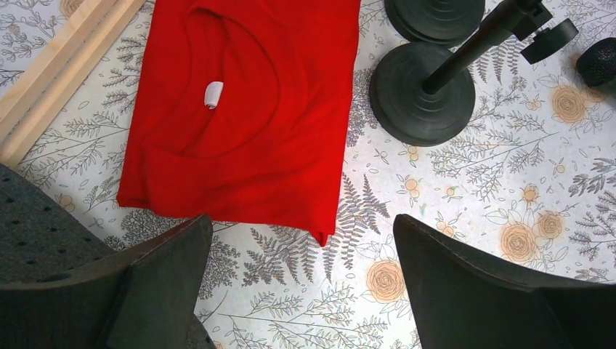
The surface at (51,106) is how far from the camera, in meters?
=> 0.278 m, roughly.
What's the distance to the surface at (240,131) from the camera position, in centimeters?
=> About 28.4 cm.
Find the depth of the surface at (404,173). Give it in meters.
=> It's 0.318 m away.
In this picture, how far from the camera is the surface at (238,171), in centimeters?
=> 28.0 cm or so.
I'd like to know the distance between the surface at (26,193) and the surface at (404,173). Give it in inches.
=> About 12.7 in.
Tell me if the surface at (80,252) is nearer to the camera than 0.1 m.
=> no
